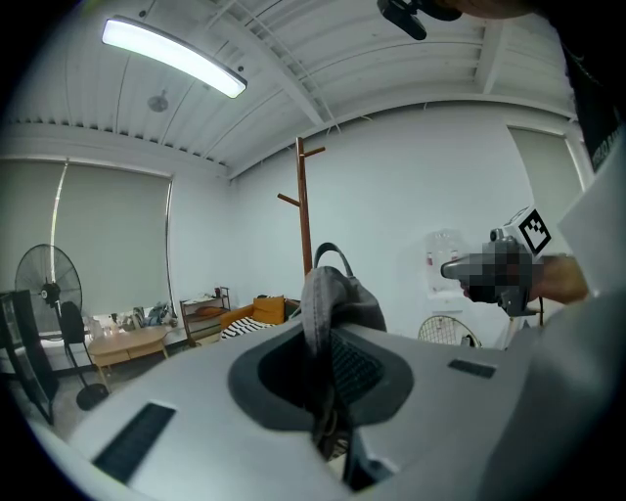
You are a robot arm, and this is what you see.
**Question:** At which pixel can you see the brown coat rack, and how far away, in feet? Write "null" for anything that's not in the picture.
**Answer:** 303,201, 1.8 feet

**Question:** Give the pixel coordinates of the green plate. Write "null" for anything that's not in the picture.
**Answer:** null

